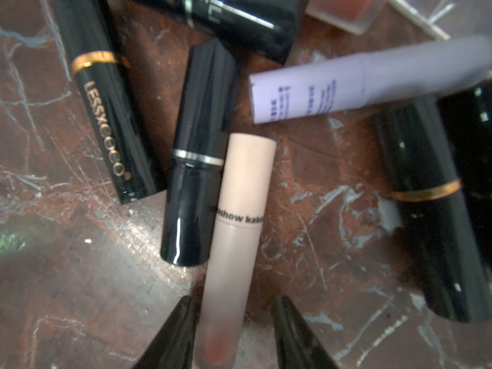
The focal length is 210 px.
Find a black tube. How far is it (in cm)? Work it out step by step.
Position in the image: (83, 17)
Edges: (85, 103), (129, 88)
Apparent span = √((129 − 85)² + (103 − 88)²) = 46 px
Real span ≈ 1.6 cm
Distance from the camera = focal length × real span / apparent span = 210 × 1.6 / 46 = 7.3 cm
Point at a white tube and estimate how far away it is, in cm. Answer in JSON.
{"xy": [354, 81], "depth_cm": 7.1}
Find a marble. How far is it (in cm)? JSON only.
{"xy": [62, 290], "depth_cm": 10.2}
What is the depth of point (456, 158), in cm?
8.3
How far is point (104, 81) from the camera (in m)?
0.073
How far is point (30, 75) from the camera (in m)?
0.093
